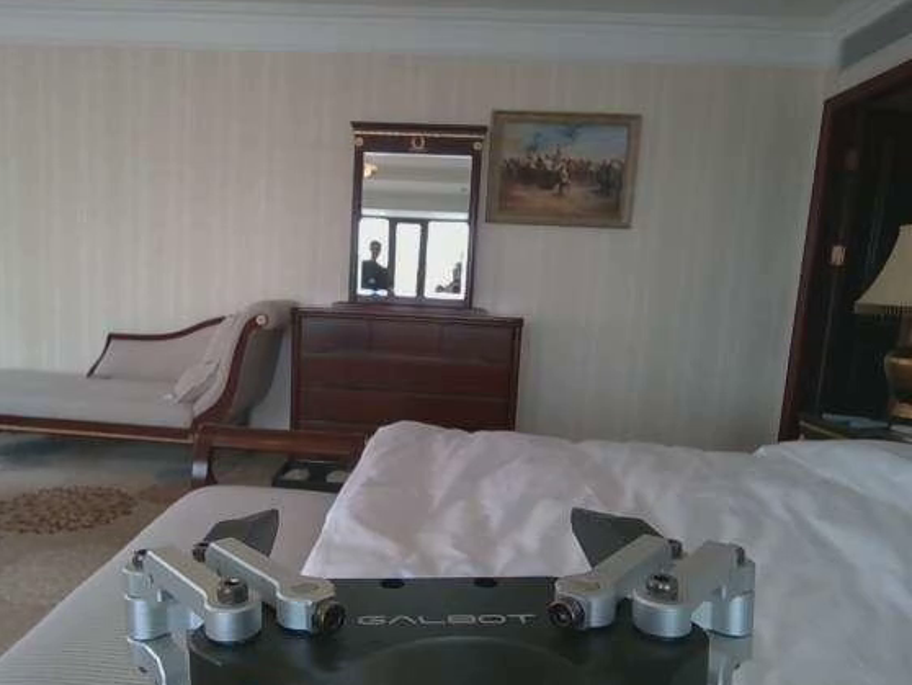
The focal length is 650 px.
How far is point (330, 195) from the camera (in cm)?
359.7
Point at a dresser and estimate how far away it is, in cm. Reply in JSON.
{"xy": [373, 367], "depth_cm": 323.4}
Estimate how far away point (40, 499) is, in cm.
272.9
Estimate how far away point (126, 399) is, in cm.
310.4
